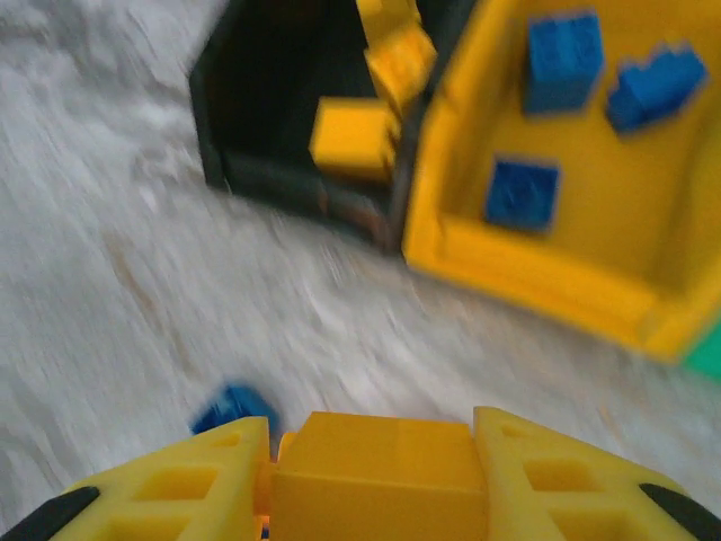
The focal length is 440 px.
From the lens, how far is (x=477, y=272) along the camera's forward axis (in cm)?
19.6

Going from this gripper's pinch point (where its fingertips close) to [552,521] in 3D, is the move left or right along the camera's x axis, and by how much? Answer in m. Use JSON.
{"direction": "right", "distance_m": 0.023}

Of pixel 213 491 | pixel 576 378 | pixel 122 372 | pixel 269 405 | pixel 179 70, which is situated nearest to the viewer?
pixel 213 491

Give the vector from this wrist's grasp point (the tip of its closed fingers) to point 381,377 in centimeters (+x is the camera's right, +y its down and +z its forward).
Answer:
(0.9, 2.0, 13.8)

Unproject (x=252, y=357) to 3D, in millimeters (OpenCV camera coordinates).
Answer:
(-62, 49, 250)

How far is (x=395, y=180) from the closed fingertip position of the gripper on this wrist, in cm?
12.0

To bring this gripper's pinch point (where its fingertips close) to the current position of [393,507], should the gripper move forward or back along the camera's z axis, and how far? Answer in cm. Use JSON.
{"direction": "back", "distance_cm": 2.0}

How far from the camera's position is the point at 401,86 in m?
0.222

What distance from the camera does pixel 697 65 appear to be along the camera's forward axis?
0.197 meters

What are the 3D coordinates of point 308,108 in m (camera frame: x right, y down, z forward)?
(-0.034, -0.102, 0.277)

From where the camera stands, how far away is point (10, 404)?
279 millimetres

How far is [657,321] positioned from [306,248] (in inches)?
6.88

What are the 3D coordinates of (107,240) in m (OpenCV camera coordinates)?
(-0.170, -0.020, 0.292)

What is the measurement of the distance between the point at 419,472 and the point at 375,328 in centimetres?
16.2

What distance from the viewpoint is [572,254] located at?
21.9 centimetres

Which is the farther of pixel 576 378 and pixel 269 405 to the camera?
pixel 269 405

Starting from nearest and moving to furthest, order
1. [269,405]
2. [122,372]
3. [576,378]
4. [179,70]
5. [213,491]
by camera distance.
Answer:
[213,491]
[576,378]
[269,405]
[122,372]
[179,70]

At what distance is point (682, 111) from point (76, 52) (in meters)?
0.416

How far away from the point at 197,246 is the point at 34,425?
0.495 ft

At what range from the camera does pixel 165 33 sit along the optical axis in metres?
0.325

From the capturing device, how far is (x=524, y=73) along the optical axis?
0.225 meters

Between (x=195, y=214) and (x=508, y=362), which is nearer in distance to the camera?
(x=508, y=362)

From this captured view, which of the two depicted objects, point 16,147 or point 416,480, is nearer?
point 416,480

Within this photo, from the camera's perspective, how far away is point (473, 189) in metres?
0.237

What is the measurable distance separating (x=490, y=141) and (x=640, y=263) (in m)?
0.098

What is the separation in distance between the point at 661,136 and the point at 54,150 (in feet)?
1.296

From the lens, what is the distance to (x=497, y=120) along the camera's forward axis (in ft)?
0.796
